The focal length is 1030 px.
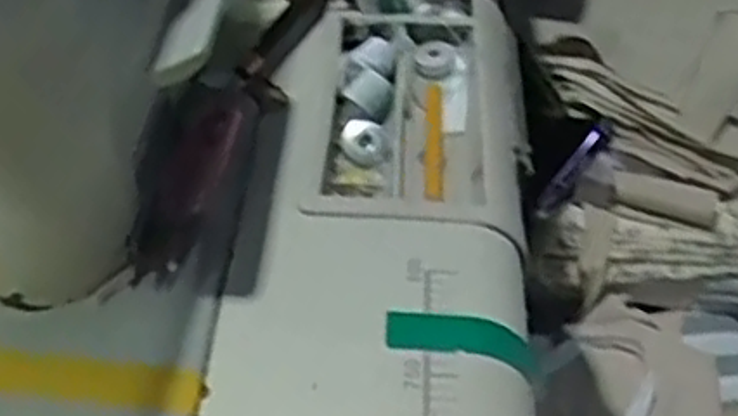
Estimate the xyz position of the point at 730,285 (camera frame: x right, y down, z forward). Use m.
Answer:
(0.306, 0.065, 0.864)

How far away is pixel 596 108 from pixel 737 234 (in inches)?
6.25

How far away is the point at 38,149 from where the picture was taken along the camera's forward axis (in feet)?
1.118

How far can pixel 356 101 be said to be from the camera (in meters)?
0.478

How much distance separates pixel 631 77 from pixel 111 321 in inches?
24.21

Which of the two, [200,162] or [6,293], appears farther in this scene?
[200,162]

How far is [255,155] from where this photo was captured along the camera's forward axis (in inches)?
17.63

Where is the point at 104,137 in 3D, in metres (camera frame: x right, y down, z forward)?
(-0.090, -0.024, 0.356)

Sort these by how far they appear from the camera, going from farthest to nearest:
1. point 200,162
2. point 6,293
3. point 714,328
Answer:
point 714,328
point 200,162
point 6,293

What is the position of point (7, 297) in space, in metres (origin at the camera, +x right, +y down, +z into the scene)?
(-0.127, 0.031, 0.368)

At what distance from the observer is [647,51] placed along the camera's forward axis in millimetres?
862

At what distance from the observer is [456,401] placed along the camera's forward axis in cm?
35.4

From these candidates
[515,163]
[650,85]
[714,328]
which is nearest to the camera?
[515,163]

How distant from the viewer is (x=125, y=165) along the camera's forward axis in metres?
0.373

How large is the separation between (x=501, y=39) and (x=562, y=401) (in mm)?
303

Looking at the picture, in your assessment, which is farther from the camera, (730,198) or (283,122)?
(730,198)

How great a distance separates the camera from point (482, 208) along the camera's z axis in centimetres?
42.1

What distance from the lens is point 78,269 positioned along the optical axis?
0.378m

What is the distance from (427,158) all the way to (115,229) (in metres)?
0.150

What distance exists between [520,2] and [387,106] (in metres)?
0.652

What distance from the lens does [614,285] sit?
86.6 cm
